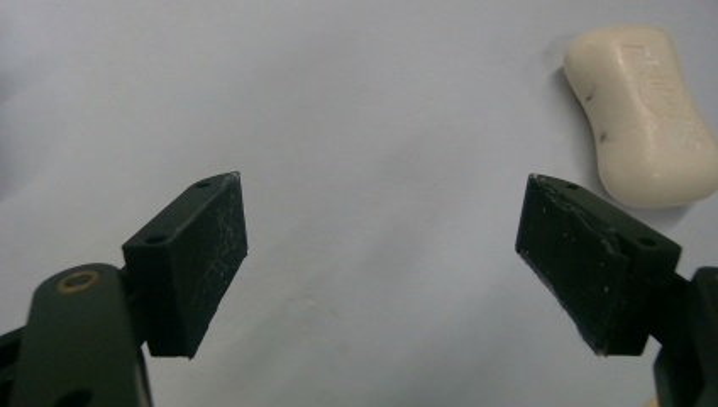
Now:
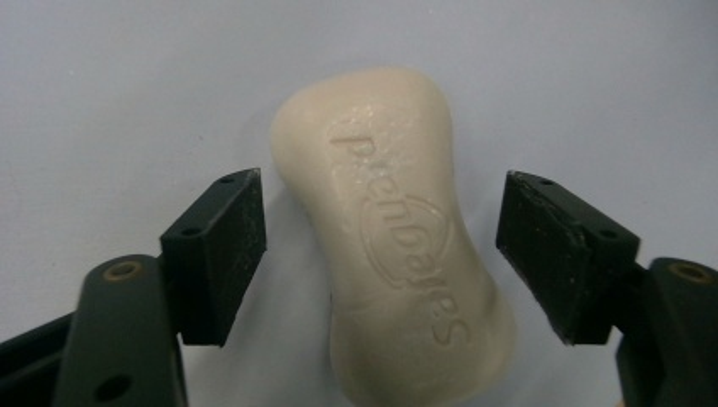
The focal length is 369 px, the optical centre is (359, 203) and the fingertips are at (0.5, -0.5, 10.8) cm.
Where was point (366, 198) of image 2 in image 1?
[642, 74]
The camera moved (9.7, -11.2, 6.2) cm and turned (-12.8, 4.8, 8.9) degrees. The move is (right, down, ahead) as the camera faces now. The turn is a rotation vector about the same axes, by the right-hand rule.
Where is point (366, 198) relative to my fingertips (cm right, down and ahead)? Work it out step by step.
Match in image 1: (642, 74)
Lens distortion: small
With the camera's turn undone = (642, 74) rotated by (12.8, -4.8, -8.9) degrees = (596, -61)
Disparity in y = -61 - 198 = -259 px
Pixels from centre = -61 - 203 = -264 px
Depth = (focal length · move down - pixels from centre · move ahead) / disparity = (369 · (-11.2) - (-264) · 6.2) / (-259) = (-4132.8 - (-1636.8)) / (-259) = -2496 / (-259) = 9.6 cm
Right of the camera = (x - centre x) · depth / focal length = (366 - 359) · 9.6 / 369 = 0.2 cm
Down from the camera = (y - centre y) · depth / focal length = (198 - 203) · 9.6 / 369 = -0.1 cm
From the fingertips = (right, down, depth) - fingertips = (0.2, -0.1, 9.6) - (0.5, -0.5, 10.8) = (-0.3, 0.4, -1.2) cm
Would closing now pinch that exact spot? yes
